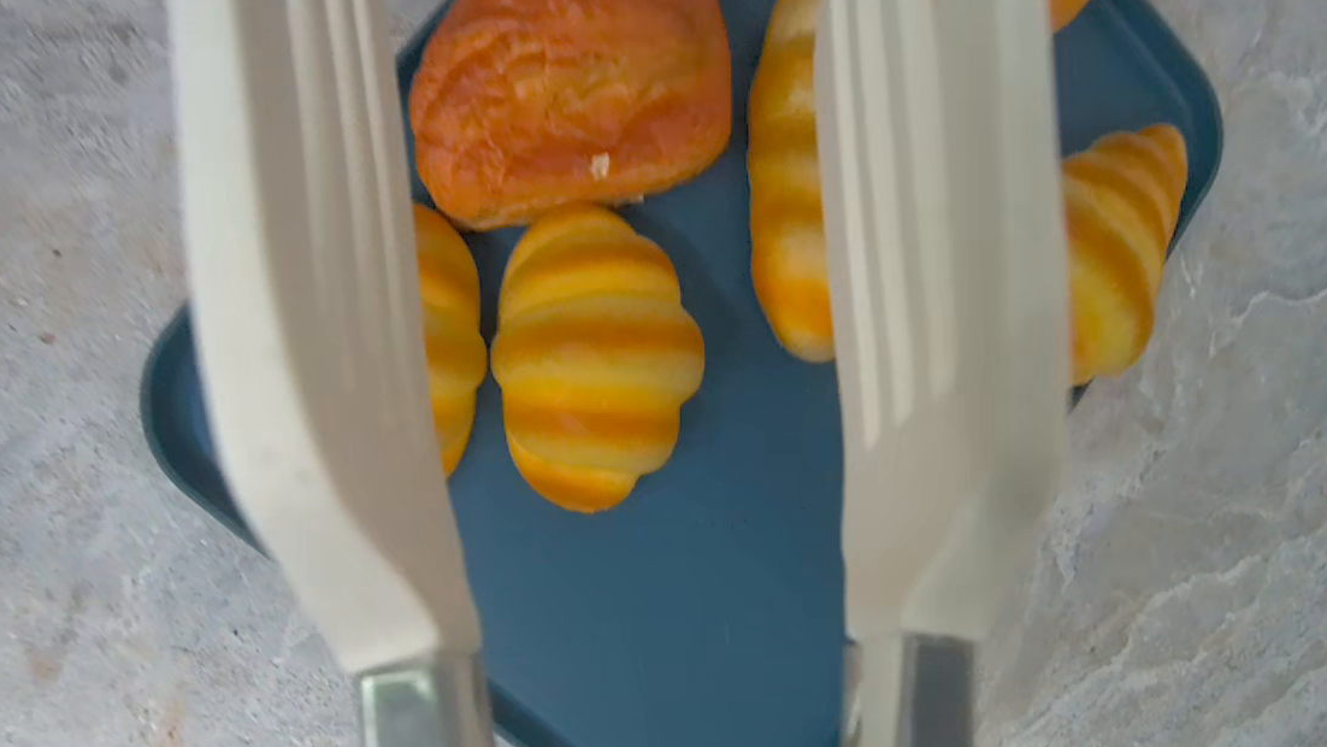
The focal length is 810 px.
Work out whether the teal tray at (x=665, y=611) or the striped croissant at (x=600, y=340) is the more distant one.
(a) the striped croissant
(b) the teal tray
b
